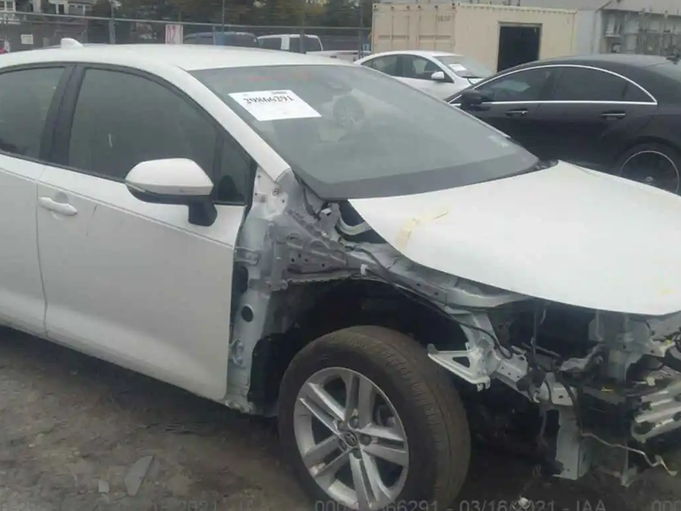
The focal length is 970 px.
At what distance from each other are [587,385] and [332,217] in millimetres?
1110

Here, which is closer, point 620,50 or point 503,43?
point 503,43

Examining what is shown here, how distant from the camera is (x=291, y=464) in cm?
378

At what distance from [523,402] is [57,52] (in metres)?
2.94

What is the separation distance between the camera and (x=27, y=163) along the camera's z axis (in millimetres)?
4608

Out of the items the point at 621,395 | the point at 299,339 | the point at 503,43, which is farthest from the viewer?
the point at 503,43

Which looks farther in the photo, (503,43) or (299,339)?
(503,43)

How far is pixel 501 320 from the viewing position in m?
3.34

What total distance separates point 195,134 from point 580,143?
6.09 meters

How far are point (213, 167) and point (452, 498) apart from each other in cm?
161

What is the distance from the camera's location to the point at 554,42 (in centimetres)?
3301

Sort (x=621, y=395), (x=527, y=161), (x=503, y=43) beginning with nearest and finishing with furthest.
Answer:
(x=621, y=395)
(x=527, y=161)
(x=503, y=43)

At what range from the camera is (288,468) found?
13.3 feet

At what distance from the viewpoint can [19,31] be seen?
25099mm

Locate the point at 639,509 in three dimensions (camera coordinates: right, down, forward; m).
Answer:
(1.19, 1.01, 3.89)

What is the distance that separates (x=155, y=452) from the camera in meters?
4.26

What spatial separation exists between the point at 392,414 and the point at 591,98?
22.0 ft

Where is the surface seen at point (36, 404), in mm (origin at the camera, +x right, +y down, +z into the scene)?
(-1511, 739, 4741)

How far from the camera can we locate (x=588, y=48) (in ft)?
133

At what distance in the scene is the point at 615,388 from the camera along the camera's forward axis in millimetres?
3215

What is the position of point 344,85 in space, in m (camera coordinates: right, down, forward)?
(0.02, -0.81, 4.62)

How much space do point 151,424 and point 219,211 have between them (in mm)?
1262

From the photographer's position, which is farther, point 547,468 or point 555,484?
point 555,484
